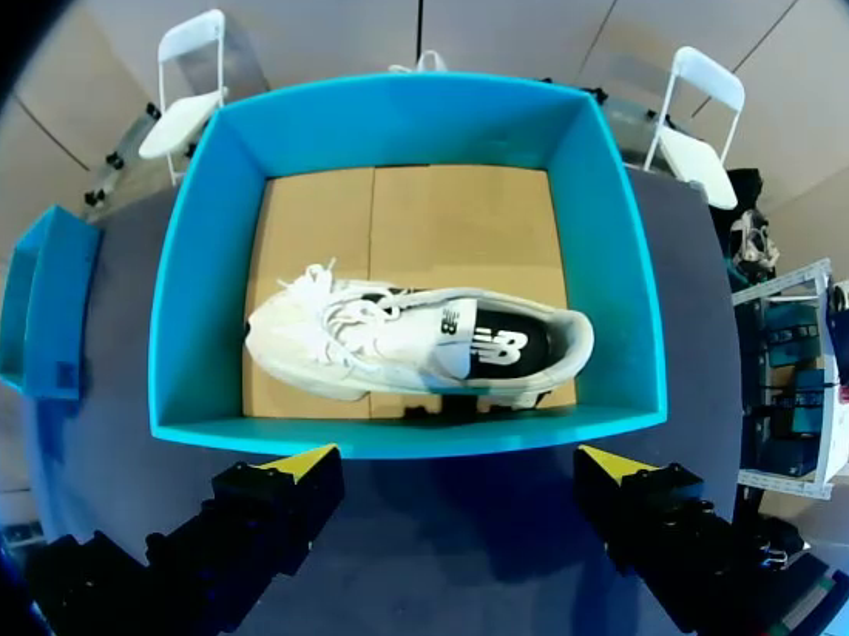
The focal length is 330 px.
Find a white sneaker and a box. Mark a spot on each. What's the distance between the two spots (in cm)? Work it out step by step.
White sneaker: at (346, 340), depth ~ 22.4 cm
Box: at (380, 119), depth ~ 26.6 cm
Offset across the image ~ 21.7 cm
Depth offset = 26.6 - 22.4 = 4.2 cm
Total distance = sqrt(offset across the image**2 + depth offset**2) = sqrt(21.7**2 + 4.2**2) = 22.1 cm
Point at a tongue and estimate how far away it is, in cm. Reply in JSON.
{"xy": [428, 338], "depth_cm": 21.0}
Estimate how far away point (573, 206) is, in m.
0.308
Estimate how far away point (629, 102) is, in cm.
140.8
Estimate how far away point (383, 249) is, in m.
0.327
